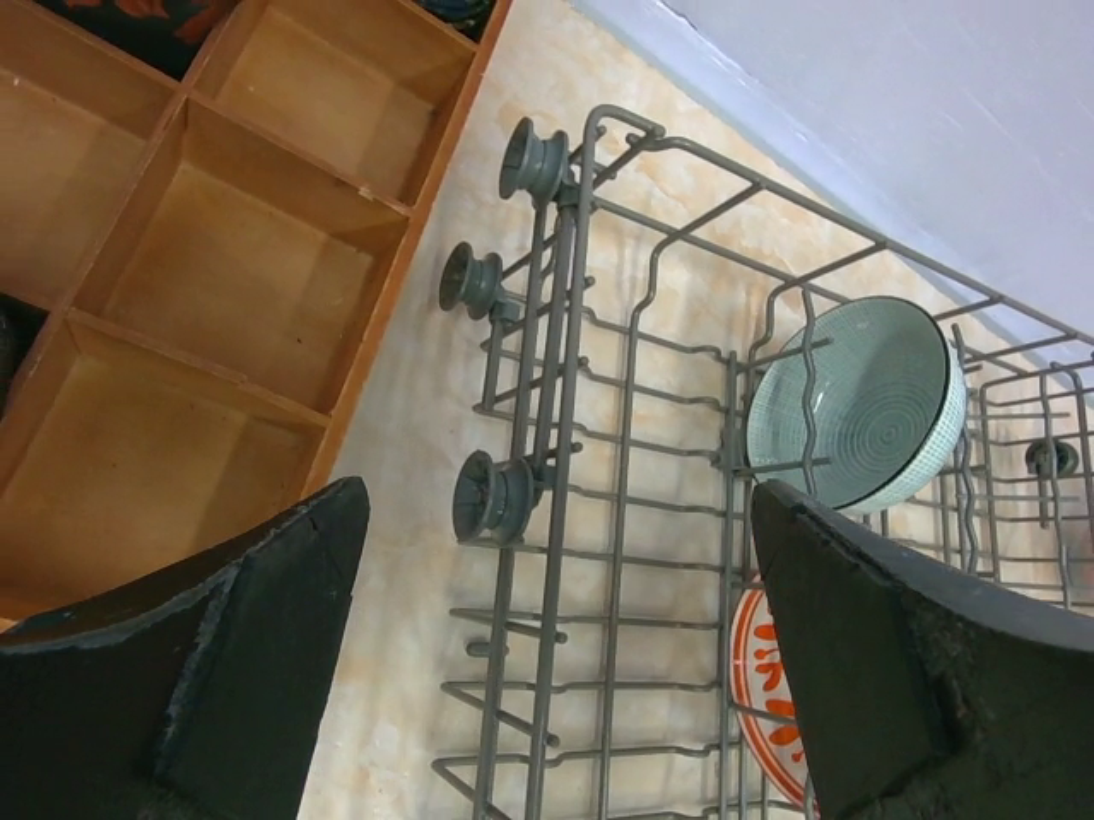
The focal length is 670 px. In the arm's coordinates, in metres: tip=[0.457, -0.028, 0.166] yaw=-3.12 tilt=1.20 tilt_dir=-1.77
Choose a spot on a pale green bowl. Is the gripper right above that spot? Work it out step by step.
Pale green bowl: at (891, 400)
Where the gripper would land: (390, 540)
Offset right in the image: about 0.221 m
Offset up in the image: about 0.071 m
Image right, in the arm's axes = (cos(yaw), sin(yaw)) = (cos(-3.12), sin(-3.12)) = (-1.000, -0.022)
Image up, in the arm's axes = (-sin(yaw), cos(yaw)) = (0.022, -1.000)
Move = offset right * image right + offset up * image up = 0.221 * (-1.000, -0.022) + 0.071 * (0.022, -1.000) = (-0.219, -0.076) m
Target = tip + move = (0.457, -0.028) + (-0.219, -0.076) = (0.238, -0.104) m
Length of the move = sqrt((-0.219)^2 + (-0.076)^2) = 0.232 m
Lined up (within 0.02 m)? 0.232 >= 0.02, so no
